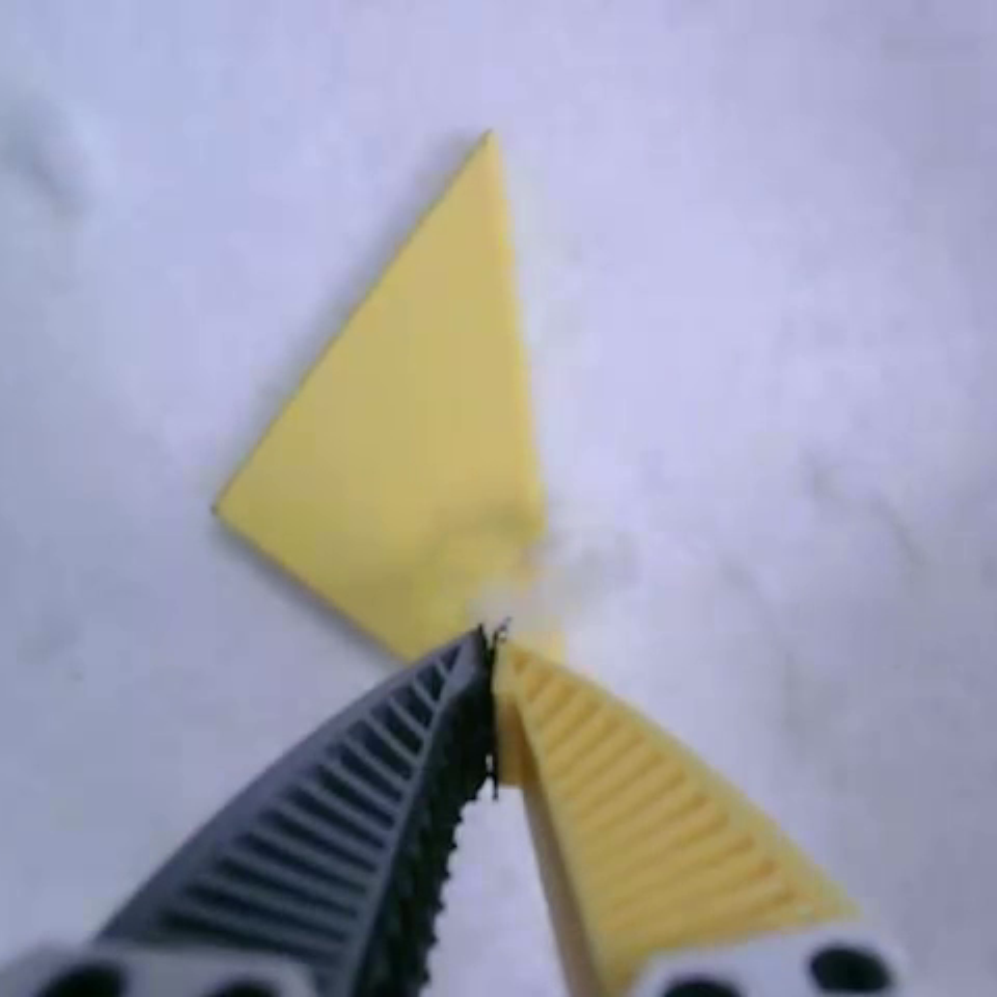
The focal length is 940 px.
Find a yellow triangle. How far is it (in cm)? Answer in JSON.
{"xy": [389, 489], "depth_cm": 14.0}
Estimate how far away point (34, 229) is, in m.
0.142
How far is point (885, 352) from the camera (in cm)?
14.5
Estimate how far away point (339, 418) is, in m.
0.139
